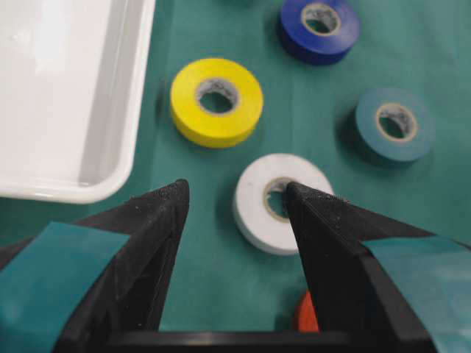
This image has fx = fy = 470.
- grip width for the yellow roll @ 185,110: 7cm.
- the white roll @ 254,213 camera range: 31cm.
